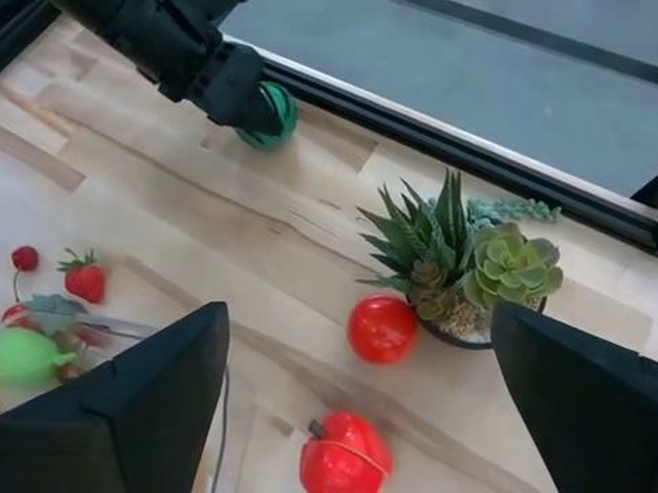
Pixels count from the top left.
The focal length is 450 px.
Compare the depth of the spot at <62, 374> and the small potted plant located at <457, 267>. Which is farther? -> It would be the spot at <62, 374>.
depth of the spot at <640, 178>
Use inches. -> Depth: 51.7 inches.
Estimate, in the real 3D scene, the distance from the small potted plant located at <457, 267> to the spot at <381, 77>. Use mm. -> My estimate is 1408 millimeters.
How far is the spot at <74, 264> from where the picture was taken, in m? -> I'd say 0.400 meters.
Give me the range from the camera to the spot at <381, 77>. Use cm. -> It's about 156.5 centimeters away.
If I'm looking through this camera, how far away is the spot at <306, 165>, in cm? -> I'd estimate 44.3 centimeters.
